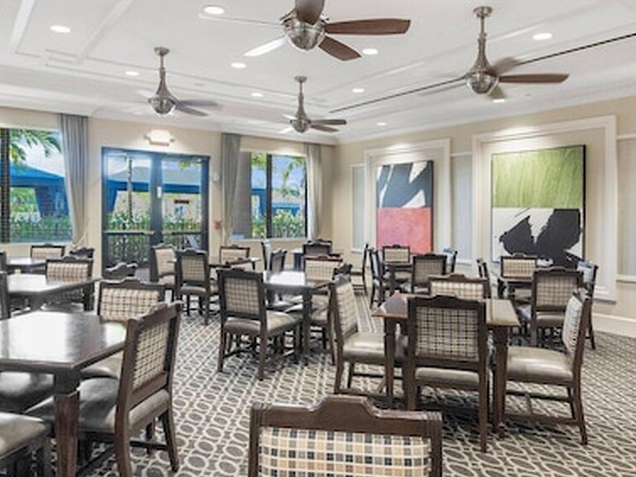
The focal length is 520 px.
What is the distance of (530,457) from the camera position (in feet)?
10.6

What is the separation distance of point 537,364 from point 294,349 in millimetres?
2416

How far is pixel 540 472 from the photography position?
3038mm

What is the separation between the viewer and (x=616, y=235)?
21.0ft

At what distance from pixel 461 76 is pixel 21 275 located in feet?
18.1

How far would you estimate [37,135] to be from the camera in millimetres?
8336

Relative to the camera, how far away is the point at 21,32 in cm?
517

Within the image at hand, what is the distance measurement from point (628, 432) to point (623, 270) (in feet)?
11.2

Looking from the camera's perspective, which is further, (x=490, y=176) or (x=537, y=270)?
(x=490, y=176)

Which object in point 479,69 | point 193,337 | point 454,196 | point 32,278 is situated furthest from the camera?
point 454,196

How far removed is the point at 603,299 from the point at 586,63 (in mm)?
2995

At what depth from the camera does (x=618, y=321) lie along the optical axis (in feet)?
21.2

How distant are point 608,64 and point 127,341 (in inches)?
224

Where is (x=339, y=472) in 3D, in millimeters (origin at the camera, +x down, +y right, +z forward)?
(604, 61, 1402)

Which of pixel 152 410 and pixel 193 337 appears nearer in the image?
pixel 152 410

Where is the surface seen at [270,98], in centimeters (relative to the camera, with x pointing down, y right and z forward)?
(-226, -75, 819)

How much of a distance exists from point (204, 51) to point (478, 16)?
3023 mm

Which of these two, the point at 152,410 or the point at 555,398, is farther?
the point at 555,398

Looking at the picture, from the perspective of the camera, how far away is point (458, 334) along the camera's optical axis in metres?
3.27

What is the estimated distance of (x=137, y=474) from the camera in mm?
3050

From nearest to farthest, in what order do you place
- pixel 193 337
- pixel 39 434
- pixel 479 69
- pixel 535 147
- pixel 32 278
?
pixel 39 434
pixel 479 69
pixel 32 278
pixel 193 337
pixel 535 147

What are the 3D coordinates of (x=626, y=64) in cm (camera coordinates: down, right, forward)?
(-191, 339, 540)

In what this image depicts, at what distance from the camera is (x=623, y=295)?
6393mm
